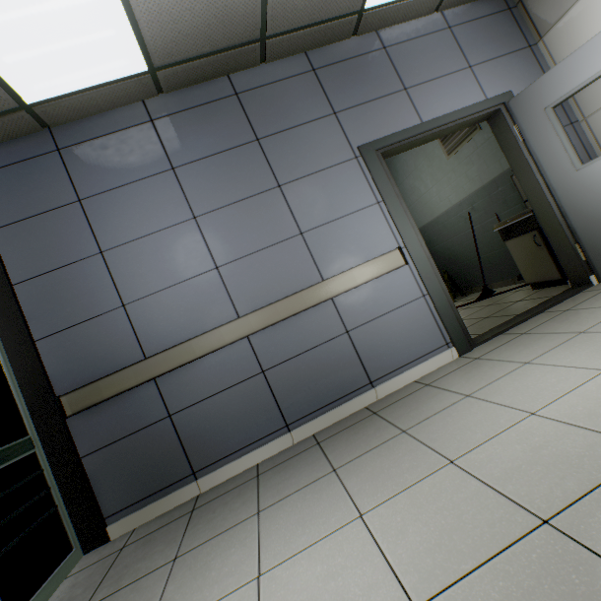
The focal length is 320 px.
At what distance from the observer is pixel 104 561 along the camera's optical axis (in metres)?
2.09

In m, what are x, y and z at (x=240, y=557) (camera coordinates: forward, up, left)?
(1.52, -1.23, 0.29)

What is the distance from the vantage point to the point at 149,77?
2.62m

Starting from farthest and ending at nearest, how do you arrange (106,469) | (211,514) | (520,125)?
1. (520,125)
2. (106,469)
3. (211,514)

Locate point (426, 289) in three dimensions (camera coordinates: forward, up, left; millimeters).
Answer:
(2953, 107, -1167)

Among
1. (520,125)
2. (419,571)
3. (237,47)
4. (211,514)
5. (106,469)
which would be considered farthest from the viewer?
(520,125)

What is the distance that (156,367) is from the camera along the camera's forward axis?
250 cm

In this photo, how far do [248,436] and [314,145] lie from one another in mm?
2687

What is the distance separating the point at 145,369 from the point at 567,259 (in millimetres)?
4239

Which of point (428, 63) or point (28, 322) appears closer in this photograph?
point (28, 322)

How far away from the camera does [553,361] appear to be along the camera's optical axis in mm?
2058

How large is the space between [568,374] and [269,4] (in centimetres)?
336

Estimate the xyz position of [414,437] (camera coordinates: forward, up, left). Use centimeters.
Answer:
(189, -81, -67)

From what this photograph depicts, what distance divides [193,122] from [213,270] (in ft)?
4.55

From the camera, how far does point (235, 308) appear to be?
2.70 metres

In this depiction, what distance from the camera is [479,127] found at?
4.49 m

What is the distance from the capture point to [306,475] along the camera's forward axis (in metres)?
2.02

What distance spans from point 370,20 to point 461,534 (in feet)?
13.4

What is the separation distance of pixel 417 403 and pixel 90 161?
333 centimetres

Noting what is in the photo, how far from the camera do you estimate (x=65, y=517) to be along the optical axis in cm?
230

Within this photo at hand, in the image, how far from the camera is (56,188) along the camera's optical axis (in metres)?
2.61

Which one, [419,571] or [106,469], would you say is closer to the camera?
[419,571]

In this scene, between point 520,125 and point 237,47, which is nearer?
point 237,47
